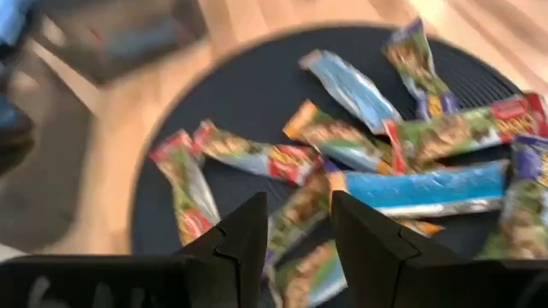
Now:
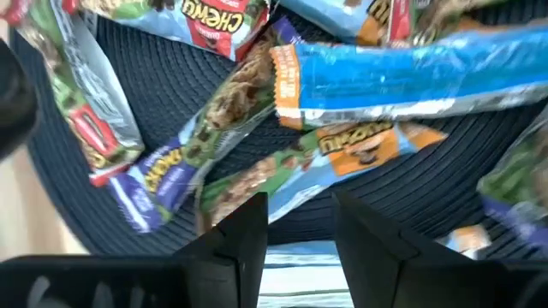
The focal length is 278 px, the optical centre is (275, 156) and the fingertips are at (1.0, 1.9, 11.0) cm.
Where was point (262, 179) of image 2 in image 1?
[323, 258]
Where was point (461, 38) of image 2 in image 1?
[436, 171]
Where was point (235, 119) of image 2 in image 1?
[303, 218]
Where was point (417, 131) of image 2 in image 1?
[422, 224]
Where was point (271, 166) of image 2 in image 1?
[329, 249]
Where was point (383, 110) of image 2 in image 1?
[399, 209]
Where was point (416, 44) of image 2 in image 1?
[411, 173]
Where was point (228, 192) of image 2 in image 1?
[296, 269]
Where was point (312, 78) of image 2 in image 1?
[354, 188]
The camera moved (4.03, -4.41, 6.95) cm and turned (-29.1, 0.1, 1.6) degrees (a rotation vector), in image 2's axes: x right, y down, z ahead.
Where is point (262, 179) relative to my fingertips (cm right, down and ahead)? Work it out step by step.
Match in image 1: (323, 258)
Lens distortion: small
Corrected for the turn = (323, 258) rotated by (29.1, -0.1, -1.6) degrees = (321, 111)
Disparity in y = 111 - 179 = -68 px
Pixels from centre = 111 - 156 = -45 px
Depth = (focal length * move down - pixels from centre * move ahead) / disparity = (278 * (-4.41) - (-45) * 6.95) / (-68) = (-1225.98 - (-312.75)) / (-68) = -913.23 / (-68) = 13.4 cm
Right of the camera = (x - centre x) * depth / focal length = (262 - 275) * 13.4 / 278 = -0.6 cm
Down from the camera = (y - centre y) * depth / focal length = (179 - 156) * 13.4 / 278 = 1.1 cm
From the fingertips = (right, down, depth) - fingertips = (-0.6, 1.1, 13.4) - (1.0, 1.9, 11.0) = (-1.6, -0.8, 2.4) cm
Would closing now pinch that exact spot? no
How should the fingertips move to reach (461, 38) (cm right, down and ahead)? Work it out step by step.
Match in image 1: (436, 171)
Lens distortion: small
Corrected for the turn = (436, 171) rotated by (29.1, -0.1, -1.6) degrees = (452, 15)
Disparity in y = 15 - 38 = -23 px
Pixels from centre = 15 - 156 = -141 px
Depth = (focal length * move down - pixels from centre * move ahead) / disparity = (278 * (-4.41) - (-141) * 6.95) / (-23) = (-1225.98 - (-979.95)) / (-23) = -246.03 / (-23) = 10.7 cm
Right of the camera = (x - centre x) * depth / focal length = (461 - 275) * 10.7 / 278 = 7.2 cm
Down from the camera = (y - centre y) * depth / focal length = (38 - 156) * 10.7 / 278 = -4.5 cm
From the fingertips = (right, down, depth) - fingertips = (7.2, -4.5, 10.7) - (1.0, 1.9, 11.0) = (6.2, -6.4, -0.3) cm
Would closing now pinch that exact spot? no
